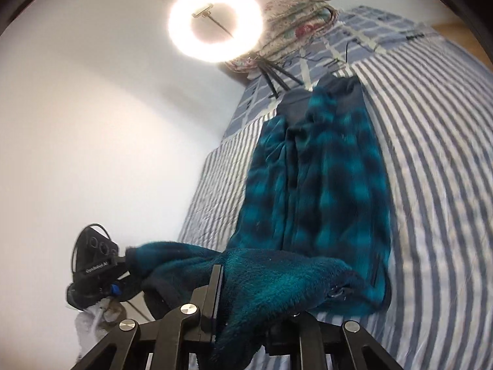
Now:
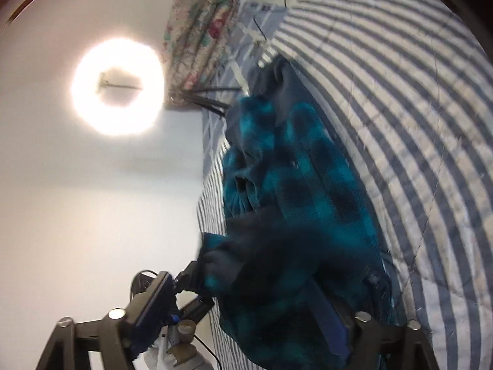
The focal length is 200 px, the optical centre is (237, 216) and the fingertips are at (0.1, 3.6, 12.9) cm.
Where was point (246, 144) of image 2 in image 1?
[313, 110]
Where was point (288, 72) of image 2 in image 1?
[358, 89]
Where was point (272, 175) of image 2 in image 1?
[329, 135]
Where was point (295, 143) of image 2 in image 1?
[349, 125]
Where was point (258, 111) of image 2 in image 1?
[326, 99]
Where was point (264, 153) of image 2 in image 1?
[325, 120]
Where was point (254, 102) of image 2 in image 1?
[324, 93]
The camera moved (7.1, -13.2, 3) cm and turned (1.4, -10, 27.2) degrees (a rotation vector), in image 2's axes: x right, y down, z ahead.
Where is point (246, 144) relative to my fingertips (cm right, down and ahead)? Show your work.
Same point in image 1: (313, 110)
Lens distortion: too large to triangulate
Estimated depth ≈ 25.2 cm
Right of the camera ≈ 1.2 cm
Down from the camera ≈ -9.6 cm
From the fingertips = (right, down, depth) - fingertips = (1.2, -9.6, 25.2) - (0.1, 3.6, 12.9) = (1.1, -13.2, 12.3) cm
Is that point where the fingertips would close? no
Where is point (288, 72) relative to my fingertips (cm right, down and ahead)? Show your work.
Same point in image 1: (358, 89)
Lens distortion: too large to triangulate
Estimated depth ≈ 22.0 cm
Right of the camera ≈ 7.2 cm
Down from the camera ≈ -20.2 cm
From the fingertips = (right, down, depth) - fingertips = (7.2, -20.2, 22.0) - (0.1, 3.6, 12.9) = (7.1, -23.8, 9.1) cm
Is that point where the fingertips would close? no
